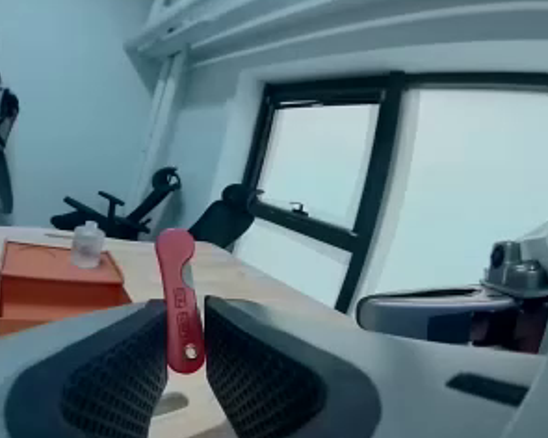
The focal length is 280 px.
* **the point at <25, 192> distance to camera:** 1.62 metres
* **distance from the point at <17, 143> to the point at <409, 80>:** 2.62 metres
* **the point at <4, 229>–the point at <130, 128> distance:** 1.88 metres
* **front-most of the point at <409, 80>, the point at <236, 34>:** the point at <409, 80>
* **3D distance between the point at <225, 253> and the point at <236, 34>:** 1.44 metres
